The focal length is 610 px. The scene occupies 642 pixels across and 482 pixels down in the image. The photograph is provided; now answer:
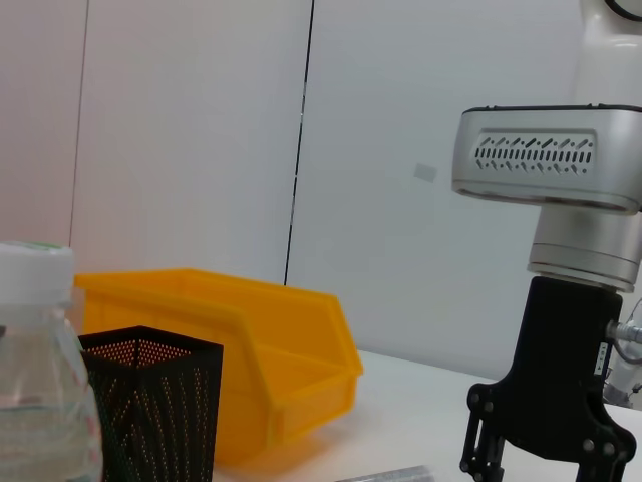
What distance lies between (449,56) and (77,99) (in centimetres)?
48.5

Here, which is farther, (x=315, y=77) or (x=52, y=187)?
(x=315, y=77)

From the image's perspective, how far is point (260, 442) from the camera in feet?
1.40

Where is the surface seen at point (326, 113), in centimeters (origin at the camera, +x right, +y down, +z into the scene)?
(1.8, -18.9, 89.1)

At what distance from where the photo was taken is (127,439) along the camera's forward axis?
313 mm

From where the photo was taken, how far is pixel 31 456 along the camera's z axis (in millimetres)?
192

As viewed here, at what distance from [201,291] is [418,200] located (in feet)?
1.18

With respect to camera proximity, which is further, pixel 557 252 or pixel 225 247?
pixel 225 247

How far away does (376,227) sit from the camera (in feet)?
2.82

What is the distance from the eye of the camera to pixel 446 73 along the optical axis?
2.689 feet

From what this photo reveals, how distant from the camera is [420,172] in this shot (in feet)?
2.74

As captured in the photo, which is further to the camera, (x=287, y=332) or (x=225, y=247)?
(x=225, y=247)

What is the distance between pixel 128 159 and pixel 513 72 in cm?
48.9

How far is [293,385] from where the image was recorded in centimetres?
55.0

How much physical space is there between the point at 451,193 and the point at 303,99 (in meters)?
0.26

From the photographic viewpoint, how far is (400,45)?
845 mm

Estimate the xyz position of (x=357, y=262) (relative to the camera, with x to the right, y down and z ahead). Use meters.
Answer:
(0.062, 0.027, 0.872)

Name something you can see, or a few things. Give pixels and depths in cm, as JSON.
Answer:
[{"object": "bottle", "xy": [30, 382], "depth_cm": 19.5}]
